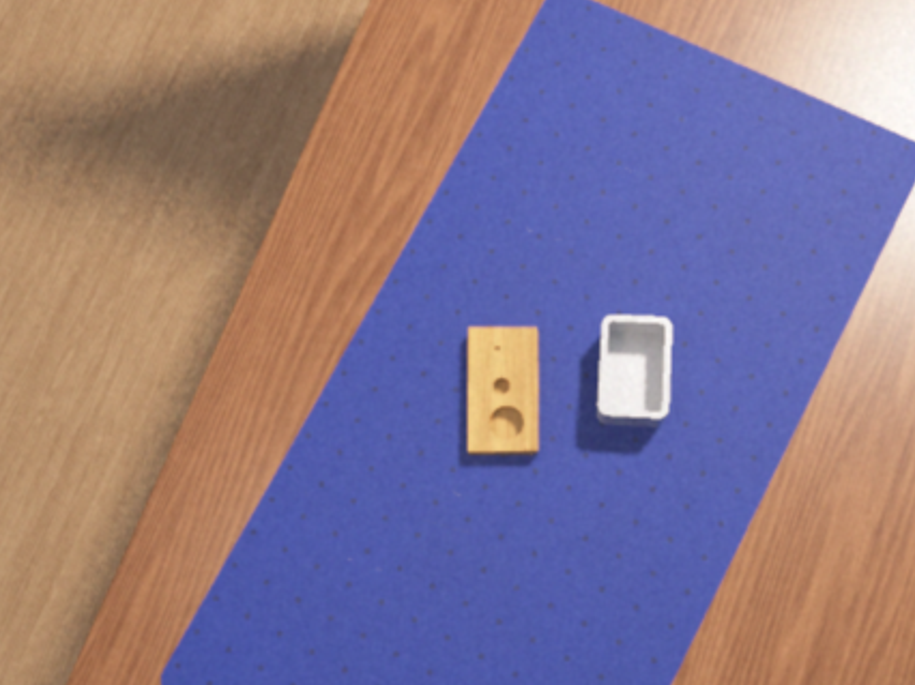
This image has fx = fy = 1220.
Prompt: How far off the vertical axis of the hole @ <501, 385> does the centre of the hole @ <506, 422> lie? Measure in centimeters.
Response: 2.7 cm

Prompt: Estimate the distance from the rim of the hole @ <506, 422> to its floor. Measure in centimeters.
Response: 1.2 cm

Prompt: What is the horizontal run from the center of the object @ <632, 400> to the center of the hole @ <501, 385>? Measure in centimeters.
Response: 9.7 cm

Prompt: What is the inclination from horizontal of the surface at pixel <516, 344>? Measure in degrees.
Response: 0°

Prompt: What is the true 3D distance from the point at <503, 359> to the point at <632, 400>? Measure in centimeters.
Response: 9.9 cm

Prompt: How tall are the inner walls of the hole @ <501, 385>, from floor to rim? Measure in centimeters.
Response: 1.0 cm

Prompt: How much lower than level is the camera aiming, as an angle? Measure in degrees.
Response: 73°

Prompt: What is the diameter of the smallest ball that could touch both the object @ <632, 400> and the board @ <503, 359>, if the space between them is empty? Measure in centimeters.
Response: 4.3 cm

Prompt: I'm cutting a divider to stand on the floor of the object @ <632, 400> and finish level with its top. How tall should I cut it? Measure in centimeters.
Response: 2.8 cm

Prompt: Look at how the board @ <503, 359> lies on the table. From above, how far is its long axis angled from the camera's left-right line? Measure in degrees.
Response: 90°

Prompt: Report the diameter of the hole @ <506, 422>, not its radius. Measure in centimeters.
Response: 2.5 cm

